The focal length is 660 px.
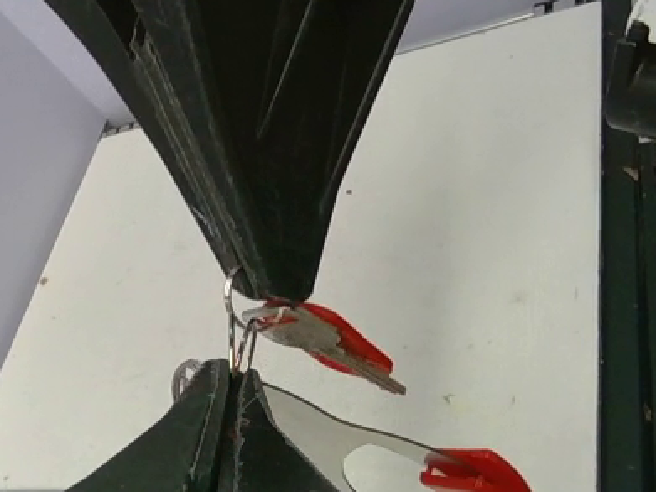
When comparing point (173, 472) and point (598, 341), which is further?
point (598, 341)

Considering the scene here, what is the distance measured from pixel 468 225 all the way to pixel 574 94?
6.18 inches

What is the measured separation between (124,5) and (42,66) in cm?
90.6

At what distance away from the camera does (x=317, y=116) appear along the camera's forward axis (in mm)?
155

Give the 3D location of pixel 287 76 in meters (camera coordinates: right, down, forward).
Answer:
(-0.009, -0.036, 0.144)

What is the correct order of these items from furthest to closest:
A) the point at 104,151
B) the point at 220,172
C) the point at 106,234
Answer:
1. the point at 104,151
2. the point at 106,234
3. the point at 220,172

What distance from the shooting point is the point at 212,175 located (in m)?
0.139

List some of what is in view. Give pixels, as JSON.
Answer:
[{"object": "small red-headed key", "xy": [336, 338]}, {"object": "ring", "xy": [237, 328]}, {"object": "curved red band", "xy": [482, 481]}]

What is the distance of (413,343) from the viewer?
1.847 feet

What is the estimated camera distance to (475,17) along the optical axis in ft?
2.609

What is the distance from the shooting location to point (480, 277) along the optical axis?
57.0cm

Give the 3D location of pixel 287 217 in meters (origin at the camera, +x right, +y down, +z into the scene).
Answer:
(-0.009, -0.006, 0.151)

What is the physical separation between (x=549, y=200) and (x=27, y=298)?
66.5cm

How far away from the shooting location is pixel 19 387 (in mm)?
763

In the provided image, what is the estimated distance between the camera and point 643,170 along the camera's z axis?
1.837 feet

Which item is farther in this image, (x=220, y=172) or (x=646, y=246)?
(x=646, y=246)

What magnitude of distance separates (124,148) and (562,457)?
738 mm

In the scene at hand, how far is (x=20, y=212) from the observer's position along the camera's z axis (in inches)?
34.32
